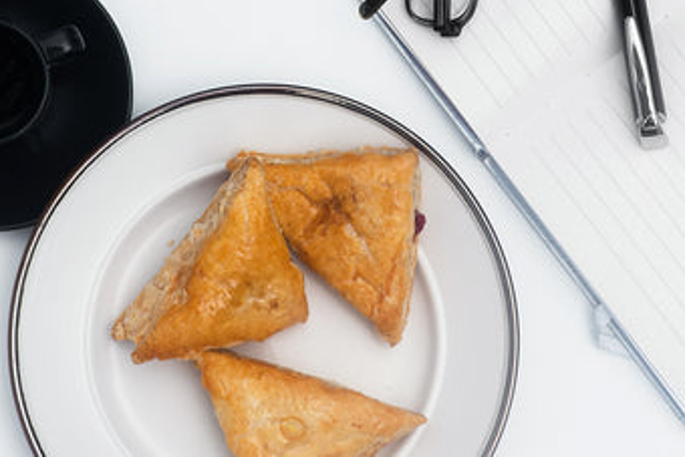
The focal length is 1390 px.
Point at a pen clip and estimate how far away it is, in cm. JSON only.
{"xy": [643, 89], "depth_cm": 55.5}
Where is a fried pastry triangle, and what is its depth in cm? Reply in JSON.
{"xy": [220, 280], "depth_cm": 52.4}
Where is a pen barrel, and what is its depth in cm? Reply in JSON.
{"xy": [635, 7], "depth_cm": 55.6}
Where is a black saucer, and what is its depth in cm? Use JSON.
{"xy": [21, 154], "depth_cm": 54.1}
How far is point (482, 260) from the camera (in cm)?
54.0
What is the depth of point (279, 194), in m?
0.535
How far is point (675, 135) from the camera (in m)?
0.567
